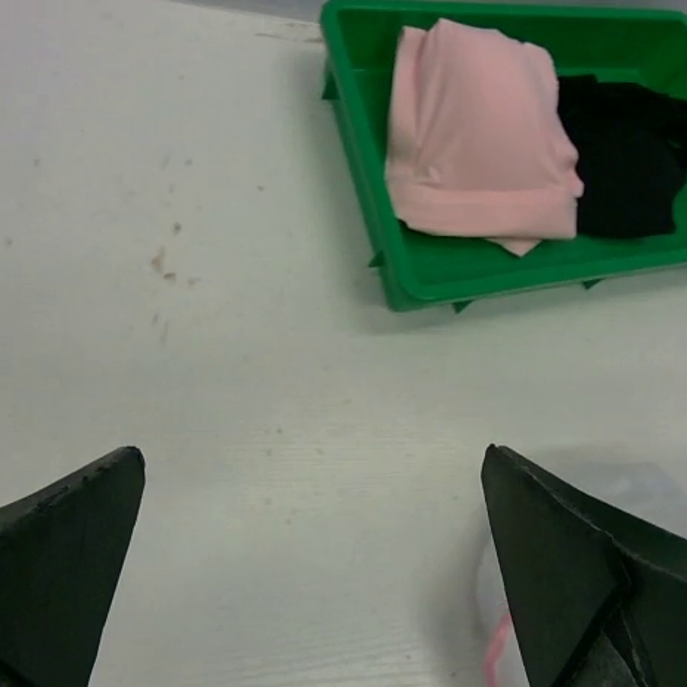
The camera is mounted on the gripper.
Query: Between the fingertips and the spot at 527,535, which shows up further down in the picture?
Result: The spot at 527,535 is further down in the picture.
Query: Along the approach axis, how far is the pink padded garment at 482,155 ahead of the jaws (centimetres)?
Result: 32.7 centimetres forward.
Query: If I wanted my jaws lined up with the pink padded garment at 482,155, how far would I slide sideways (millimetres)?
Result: Probably 110 millimetres to the right.
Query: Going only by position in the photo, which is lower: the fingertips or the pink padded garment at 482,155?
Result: In the photo, the fingertips appear lower than the pink padded garment at 482,155.
